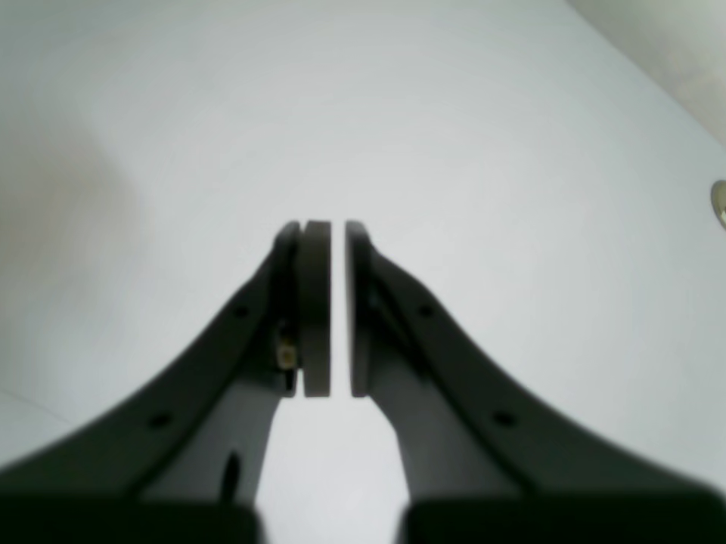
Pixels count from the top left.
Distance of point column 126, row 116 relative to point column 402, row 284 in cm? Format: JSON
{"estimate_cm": 24.6}
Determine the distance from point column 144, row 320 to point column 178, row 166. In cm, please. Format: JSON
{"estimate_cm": 10.0}
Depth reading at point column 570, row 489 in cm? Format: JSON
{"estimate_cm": 4.9}
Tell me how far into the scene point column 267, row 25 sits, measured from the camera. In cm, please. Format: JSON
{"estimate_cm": 31.1}
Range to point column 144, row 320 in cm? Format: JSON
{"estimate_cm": 22.7}
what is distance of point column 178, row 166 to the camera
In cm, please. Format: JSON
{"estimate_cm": 25.7}
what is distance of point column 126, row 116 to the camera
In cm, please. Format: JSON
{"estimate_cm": 25.1}
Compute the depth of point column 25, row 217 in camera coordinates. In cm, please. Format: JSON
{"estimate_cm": 21.5}
